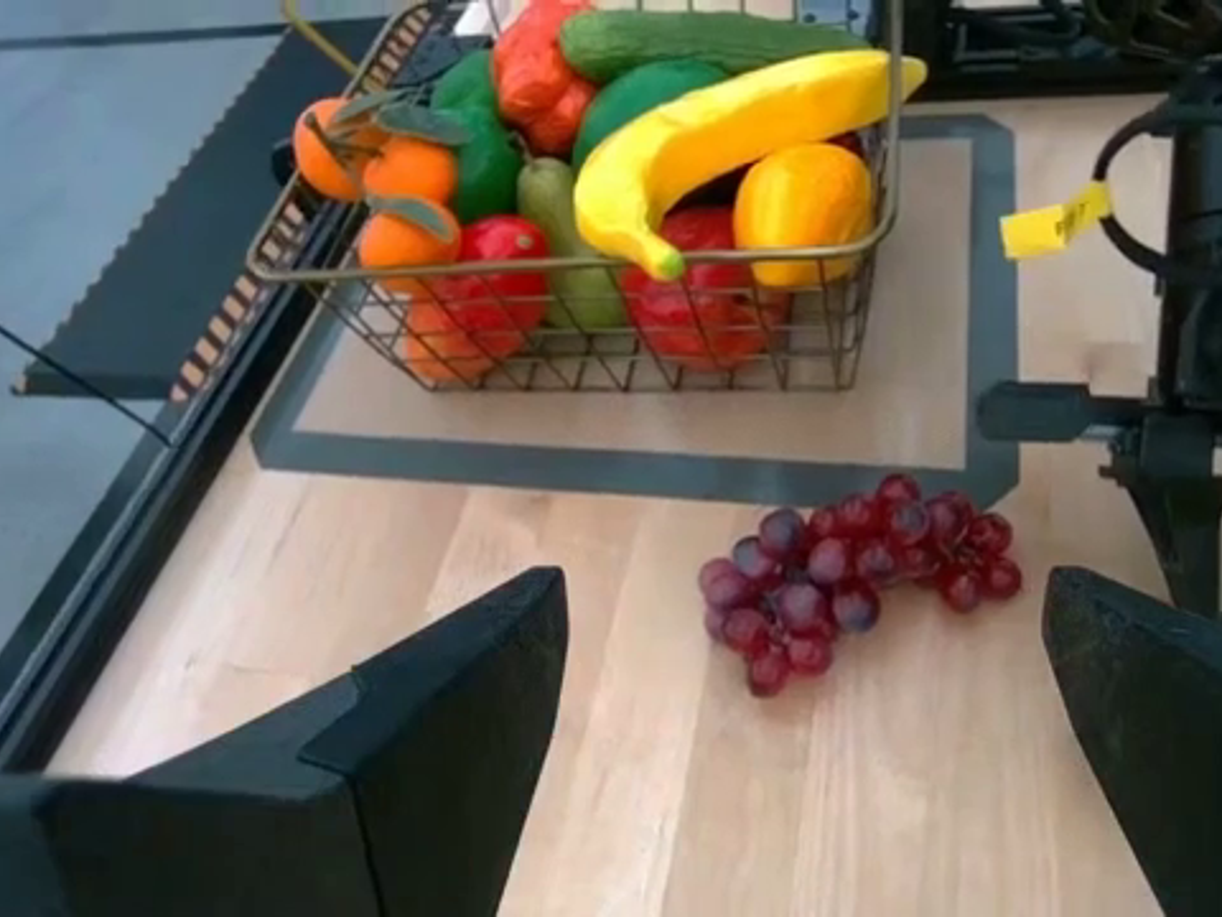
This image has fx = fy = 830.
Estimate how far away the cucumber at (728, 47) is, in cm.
39.7
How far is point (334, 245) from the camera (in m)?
0.535
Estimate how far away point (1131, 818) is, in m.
0.088
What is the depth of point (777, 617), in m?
0.328
